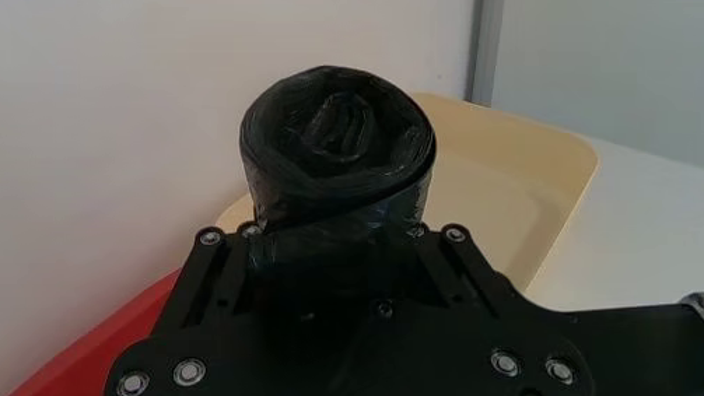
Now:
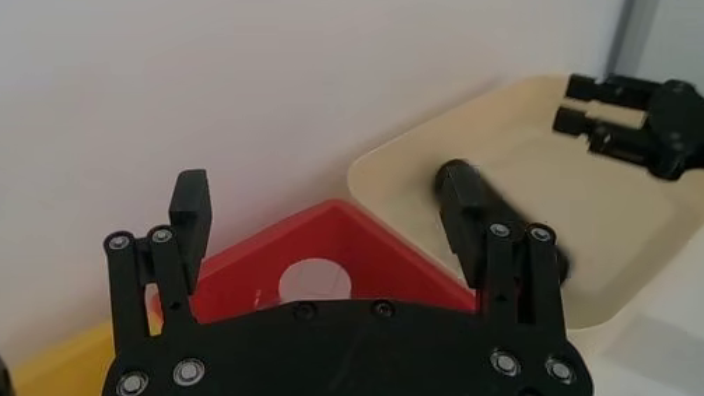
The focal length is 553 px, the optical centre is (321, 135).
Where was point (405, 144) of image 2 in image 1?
hidden
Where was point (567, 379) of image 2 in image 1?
on the gripper
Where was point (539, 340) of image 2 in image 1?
on the gripper
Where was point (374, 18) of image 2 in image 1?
[215, 59]
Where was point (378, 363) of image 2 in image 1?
on the gripper
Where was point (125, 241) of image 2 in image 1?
on the gripper
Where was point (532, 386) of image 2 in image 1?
on the gripper
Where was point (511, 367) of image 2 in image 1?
on the gripper
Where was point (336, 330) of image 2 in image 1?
on the gripper
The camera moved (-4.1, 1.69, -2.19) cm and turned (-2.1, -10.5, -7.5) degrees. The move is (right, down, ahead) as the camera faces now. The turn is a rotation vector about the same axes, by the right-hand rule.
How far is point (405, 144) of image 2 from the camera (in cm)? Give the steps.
In image 1: hidden, so can't triangulate
Depth by eye ≈ 59.4 cm
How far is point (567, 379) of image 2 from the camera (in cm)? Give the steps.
In image 1: it moves with the camera, so can't triangulate
Depth by eye ≈ 10.5 cm
